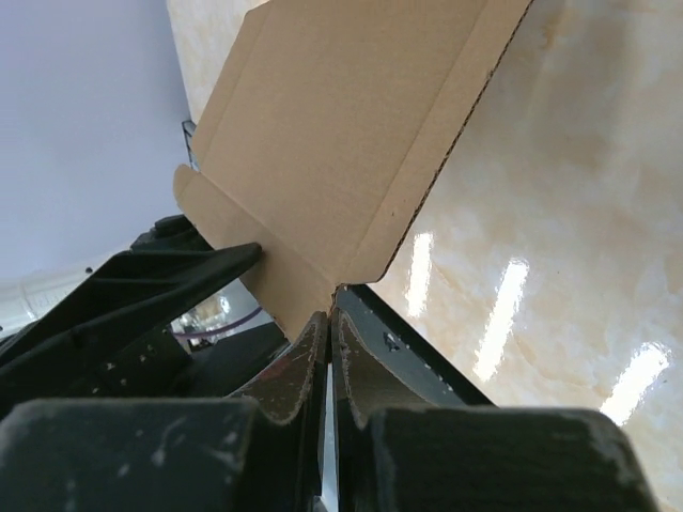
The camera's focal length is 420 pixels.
nearer item, the surface at (264, 91) vs the surface at (86, 52) = The surface at (264, 91).
which farther the surface at (342, 365) or the surface at (233, 232) = The surface at (233, 232).
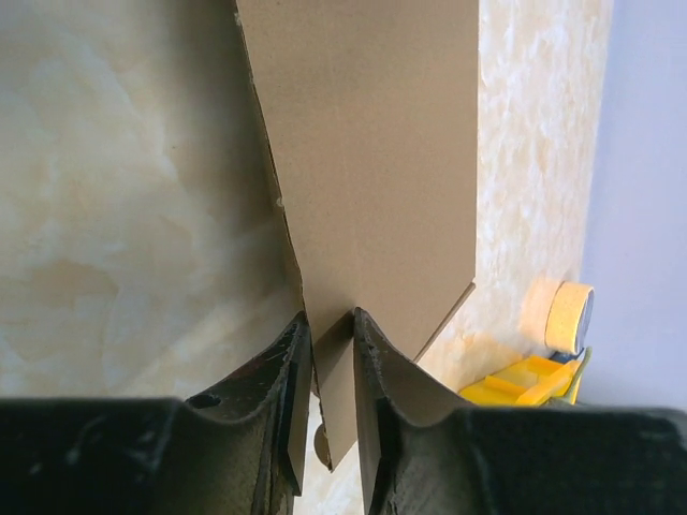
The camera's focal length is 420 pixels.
nearer item, the surface at (118, 351) vs the surface at (70, 34) = The surface at (70, 34).
which farther the surface at (295, 39) or the surface at (215, 225) = The surface at (215, 225).
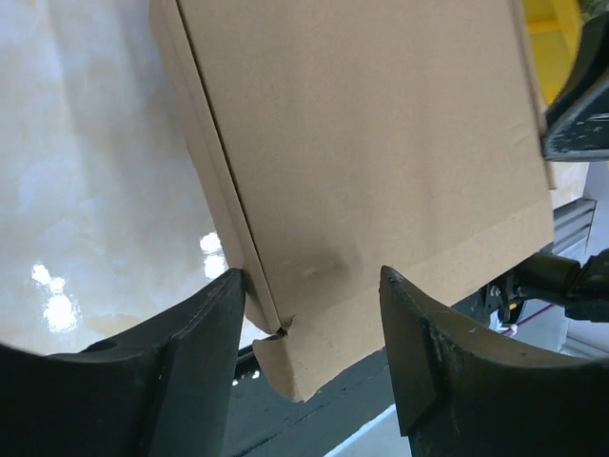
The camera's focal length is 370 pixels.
nearer item, the surface at (219, 181) vs the surface at (171, 329) = The surface at (171, 329).
which farther the surface at (198, 79) or the surface at (93, 169) = The surface at (93, 169).
